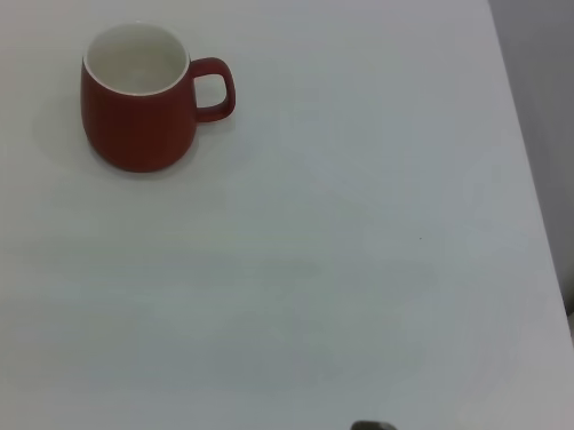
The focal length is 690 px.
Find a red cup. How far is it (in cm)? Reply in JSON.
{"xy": [140, 101], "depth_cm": 52.3}
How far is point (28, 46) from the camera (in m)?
0.658
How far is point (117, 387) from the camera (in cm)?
49.3
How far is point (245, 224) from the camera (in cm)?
57.2
